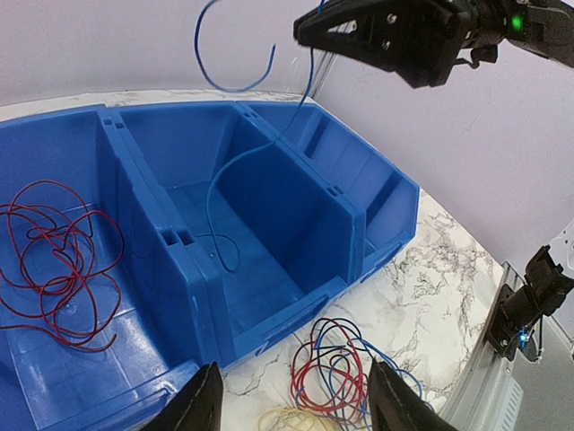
[request] Distance of pixel <156, 272> from the lens, in centimetres?
[reply] Roughly 17.5 cm
[request] How far is pixel <473, 151> from pixel <178, 59>, in centimetres?
[reply] Roughly 68.7 cm
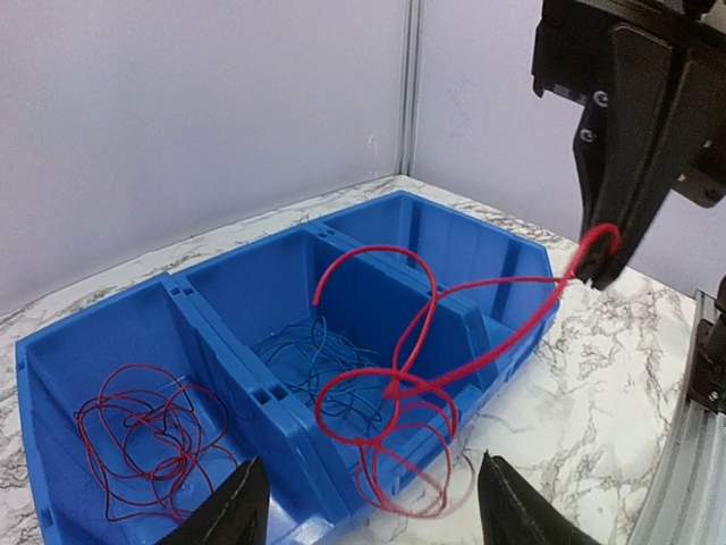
[request] Distance of pixel <526, 477> from the lens, in centimetres?
[reply] Roughly 27.0 cm
[request] How far is pixel <526, 477> from pixel <259, 186>, in centimetres?
[reply] Roughly 63.9 cm
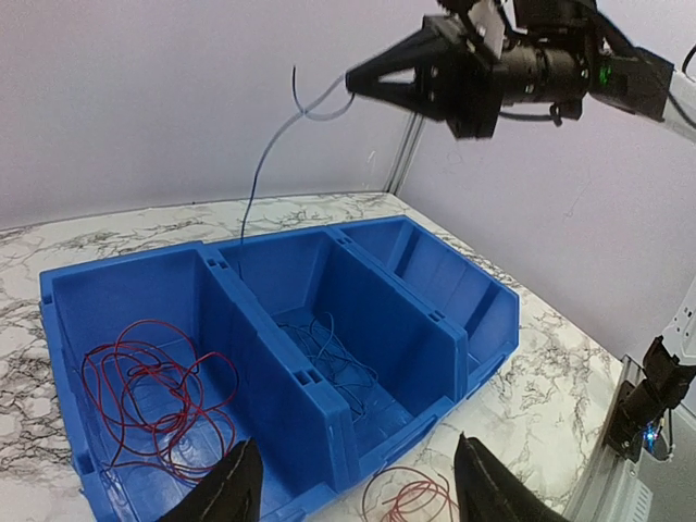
[request] Distance of pixel <363, 406> from the lens, in centimetres?
[reply] Roughly 35.9 cm
[request] How far is pixel <333, 185> from pixel <189, 397>, in centimetres?
[reply] Roughly 65.0 cm
